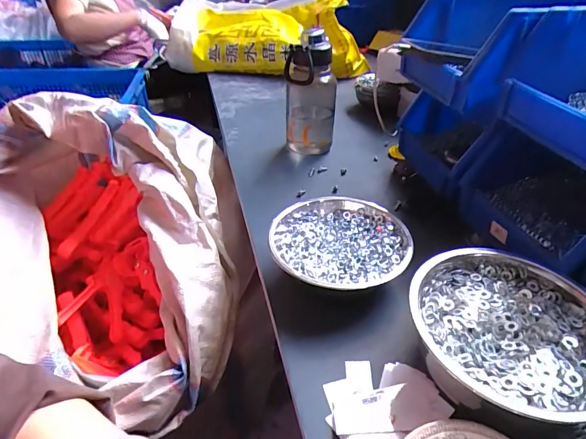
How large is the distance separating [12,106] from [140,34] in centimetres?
94.3

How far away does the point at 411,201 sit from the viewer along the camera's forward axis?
609 mm

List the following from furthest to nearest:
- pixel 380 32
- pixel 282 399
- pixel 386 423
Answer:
pixel 380 32
pixel 282 399
pixel 386 423

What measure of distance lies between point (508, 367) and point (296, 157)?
20.98 inches

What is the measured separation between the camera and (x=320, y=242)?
1.532 feet

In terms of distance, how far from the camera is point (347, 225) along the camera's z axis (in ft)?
1.692

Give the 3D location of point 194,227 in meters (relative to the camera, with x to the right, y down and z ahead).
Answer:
(-0.150, 0.012, 0.611)

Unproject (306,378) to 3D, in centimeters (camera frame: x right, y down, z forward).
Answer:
(1.4, 15.3, 36.9)

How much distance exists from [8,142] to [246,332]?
489mm

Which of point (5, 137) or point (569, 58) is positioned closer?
point (569, 58)

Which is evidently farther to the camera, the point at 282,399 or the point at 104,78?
the point at 104,78

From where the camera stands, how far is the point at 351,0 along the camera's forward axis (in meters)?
1.187

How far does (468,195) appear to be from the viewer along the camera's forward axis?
0.537 meters

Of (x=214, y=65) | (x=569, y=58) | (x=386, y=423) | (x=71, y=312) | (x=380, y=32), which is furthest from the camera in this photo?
(x=380, y=32)

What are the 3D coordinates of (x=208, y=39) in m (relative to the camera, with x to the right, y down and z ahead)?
(-0.242, -0.524, 1.143)

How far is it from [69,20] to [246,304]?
49.01 inches

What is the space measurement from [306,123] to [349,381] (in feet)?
1.641

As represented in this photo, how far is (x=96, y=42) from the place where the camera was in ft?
4.811

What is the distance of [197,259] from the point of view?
1.913 feet

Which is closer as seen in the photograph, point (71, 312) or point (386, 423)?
point (386, 423)

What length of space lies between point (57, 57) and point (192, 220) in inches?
61.91

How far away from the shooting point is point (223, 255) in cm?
61.3

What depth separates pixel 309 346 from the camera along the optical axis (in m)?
0.399
